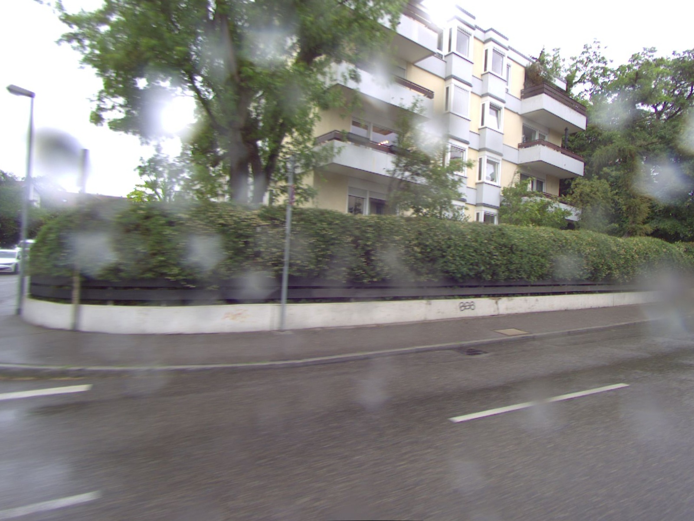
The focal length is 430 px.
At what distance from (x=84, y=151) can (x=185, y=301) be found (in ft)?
10.3

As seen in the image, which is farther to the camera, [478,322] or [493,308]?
[493,308]

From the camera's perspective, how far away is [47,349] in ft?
27.2

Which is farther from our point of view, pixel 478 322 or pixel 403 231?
pixel 478 322

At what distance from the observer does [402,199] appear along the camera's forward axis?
10298 millimetres

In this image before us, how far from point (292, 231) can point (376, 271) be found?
198cm

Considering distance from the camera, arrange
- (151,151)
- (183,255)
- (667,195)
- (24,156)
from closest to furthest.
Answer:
(183,255) → (24,156) → (151,151) → (667,195)

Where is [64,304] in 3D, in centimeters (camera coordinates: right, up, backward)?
(-510, -76, -814)

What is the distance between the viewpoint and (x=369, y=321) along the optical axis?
9261 mm

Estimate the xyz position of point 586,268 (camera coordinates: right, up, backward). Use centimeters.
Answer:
(794, -26, -1361)

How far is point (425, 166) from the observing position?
1011 centimetres

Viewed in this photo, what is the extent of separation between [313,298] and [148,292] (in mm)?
3006

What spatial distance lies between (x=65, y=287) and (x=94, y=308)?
742 millimetres

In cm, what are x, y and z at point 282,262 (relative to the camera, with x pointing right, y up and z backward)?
(-122, -3, -826)

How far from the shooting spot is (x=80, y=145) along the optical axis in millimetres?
7840

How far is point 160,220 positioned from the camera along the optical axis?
775cm

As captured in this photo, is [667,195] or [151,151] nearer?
[151,151]

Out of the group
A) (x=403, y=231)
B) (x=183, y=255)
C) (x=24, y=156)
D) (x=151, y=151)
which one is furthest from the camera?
(x=151, y=151)

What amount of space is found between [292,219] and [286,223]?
237 millimetres

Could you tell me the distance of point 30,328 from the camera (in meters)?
8.10

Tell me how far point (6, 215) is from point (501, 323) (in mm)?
55655

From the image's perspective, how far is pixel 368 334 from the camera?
29.8ft

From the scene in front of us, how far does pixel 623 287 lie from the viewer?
1632cm
